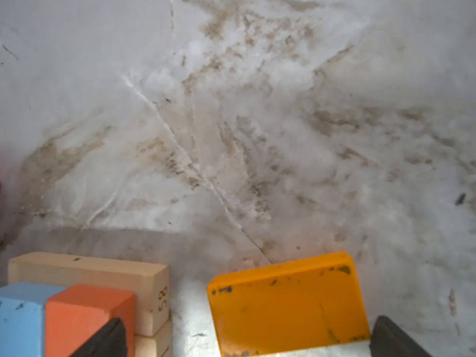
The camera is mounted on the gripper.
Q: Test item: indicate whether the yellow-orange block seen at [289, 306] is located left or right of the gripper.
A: Relative to the end effector, the yellow-orange block seen at [289, 306] falls on the right.
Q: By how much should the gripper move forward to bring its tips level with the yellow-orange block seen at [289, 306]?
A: Along the tool axis, the yellow-orange block seen at [289, 306] sits beyond the tool tip by 0.6 centimetres.
